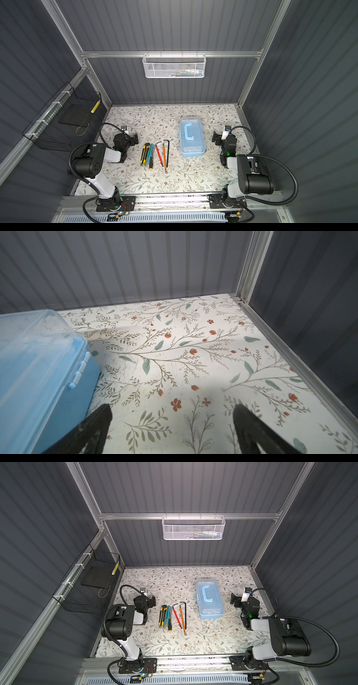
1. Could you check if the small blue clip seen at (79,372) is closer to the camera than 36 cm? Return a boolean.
true
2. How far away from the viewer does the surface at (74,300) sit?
45.0 cm
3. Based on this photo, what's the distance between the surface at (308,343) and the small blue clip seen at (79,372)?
42.5 cm
